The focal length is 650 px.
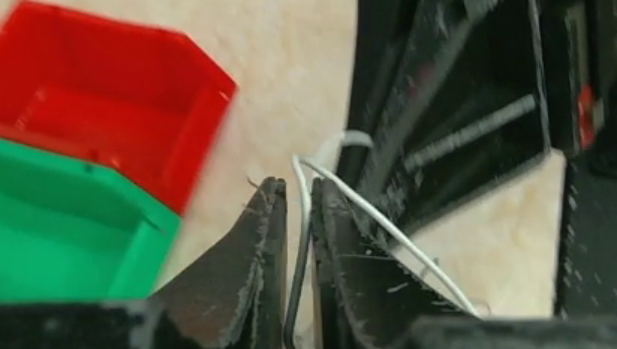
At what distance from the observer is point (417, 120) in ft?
0.59

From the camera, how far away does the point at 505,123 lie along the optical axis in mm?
205

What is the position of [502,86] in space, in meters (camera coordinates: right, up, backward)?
(0.060, 0.028, -0.200)

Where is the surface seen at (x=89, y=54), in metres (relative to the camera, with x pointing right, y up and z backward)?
(-0.177, 0.097, -0.510)

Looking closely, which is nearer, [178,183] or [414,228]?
[414,228]

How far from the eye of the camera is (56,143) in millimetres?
428

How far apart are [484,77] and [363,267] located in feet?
0.41

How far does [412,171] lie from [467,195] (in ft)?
0.08

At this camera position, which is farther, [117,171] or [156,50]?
[156,50]

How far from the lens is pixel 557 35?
0.606 ft

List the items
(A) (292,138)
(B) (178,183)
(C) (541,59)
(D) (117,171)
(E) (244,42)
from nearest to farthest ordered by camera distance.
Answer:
(C) (541,59)
(D) (117,171)
(B) (178,183)
(A) (292,138)
(E) (244,42)

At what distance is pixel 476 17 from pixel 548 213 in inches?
14.24

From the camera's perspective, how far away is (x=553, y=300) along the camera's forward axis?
0.47 m

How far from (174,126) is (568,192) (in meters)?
0.32

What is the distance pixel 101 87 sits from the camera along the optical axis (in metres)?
0.54

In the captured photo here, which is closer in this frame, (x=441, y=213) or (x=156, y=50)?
(x=441, y=213)

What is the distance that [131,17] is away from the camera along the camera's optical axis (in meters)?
0.58

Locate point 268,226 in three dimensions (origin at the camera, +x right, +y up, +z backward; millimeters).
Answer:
(-7, -9, -113)

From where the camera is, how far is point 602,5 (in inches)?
7.27

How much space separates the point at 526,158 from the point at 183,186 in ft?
0.99

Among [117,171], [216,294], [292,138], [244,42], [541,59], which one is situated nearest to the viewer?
[216,294]

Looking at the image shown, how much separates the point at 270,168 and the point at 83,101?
0.17m

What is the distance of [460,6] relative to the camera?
0.568ft
